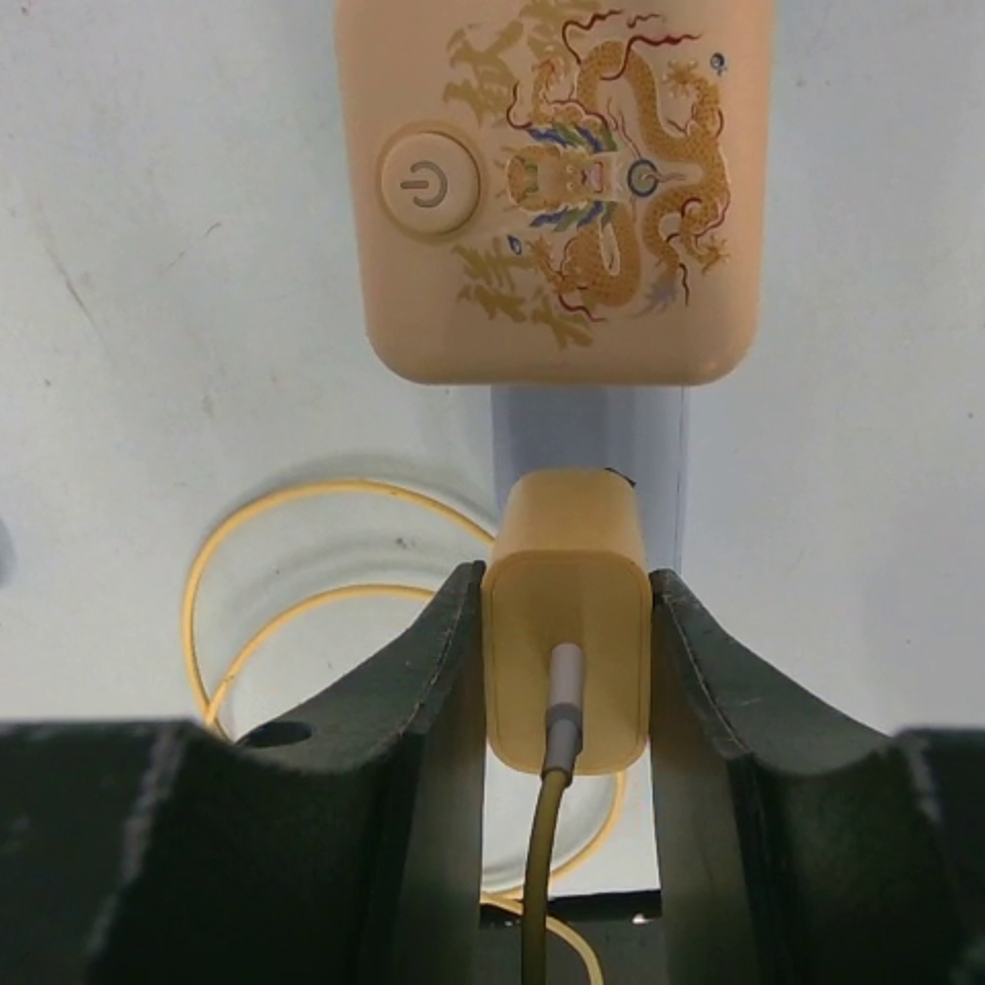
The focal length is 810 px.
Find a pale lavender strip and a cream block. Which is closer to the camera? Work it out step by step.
Pale lavender strip: pixel (592, 431), depth ~ 17.9 cm
Cream block: pixel (555, 185), depth ~ 10.5 cm
Depths: 10.5 < 17.9
Closer to the camera: cream block
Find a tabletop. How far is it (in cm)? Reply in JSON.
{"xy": [981, 514], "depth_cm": 20.2}
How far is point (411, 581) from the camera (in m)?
0.231
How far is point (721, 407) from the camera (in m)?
0.201
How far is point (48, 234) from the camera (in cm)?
20.6
